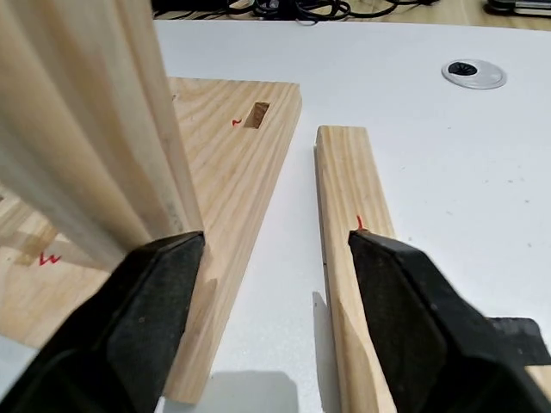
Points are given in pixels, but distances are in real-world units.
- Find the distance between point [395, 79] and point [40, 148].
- 0.301m.
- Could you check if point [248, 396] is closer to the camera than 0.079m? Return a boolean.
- False
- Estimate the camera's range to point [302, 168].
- 0.205m.
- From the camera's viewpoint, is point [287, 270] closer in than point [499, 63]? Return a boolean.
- True
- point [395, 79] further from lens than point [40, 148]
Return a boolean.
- True
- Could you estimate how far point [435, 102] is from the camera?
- 0.240m.
